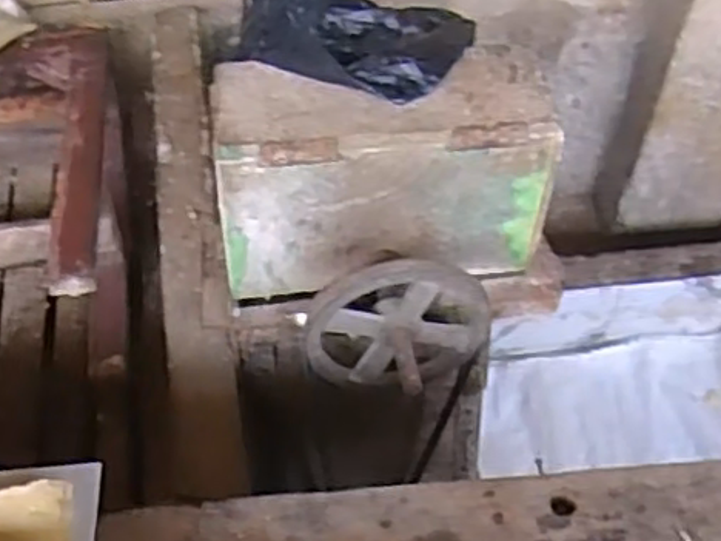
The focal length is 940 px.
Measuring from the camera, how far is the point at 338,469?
1.21 meters

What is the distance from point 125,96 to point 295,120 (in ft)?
2.56

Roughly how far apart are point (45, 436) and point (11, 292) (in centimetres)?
25.6

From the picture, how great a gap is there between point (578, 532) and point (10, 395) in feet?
2.73

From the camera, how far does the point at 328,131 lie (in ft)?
3.00

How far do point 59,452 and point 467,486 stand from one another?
0.65 metres

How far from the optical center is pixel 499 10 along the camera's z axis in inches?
68.47

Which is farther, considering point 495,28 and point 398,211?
point 495,28

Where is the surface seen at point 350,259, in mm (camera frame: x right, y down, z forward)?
(-11, -12, 1046)

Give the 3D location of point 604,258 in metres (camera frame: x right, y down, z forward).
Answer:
(0.454, -0.023, 1.762)

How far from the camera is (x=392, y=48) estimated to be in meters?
0.99

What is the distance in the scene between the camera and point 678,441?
1.69m

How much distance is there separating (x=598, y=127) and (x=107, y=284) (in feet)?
3.88

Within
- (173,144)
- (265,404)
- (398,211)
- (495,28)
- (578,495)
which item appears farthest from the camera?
(495,28)

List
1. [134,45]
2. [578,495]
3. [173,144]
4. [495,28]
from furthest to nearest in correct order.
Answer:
[495,28]
[134,45]
[173,144]
[578,495]

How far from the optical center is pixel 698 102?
177.5cm

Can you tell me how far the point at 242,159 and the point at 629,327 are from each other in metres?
1.09

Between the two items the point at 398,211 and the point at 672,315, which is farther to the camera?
the point at 672,315

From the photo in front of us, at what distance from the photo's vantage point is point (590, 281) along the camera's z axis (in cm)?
173.7

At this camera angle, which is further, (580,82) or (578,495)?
(580,82)

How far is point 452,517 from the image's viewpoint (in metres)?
0.72

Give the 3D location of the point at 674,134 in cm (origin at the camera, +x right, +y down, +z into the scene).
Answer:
(60.6, -26.3, 183.2)

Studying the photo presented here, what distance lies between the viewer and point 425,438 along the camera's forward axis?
118.3cm
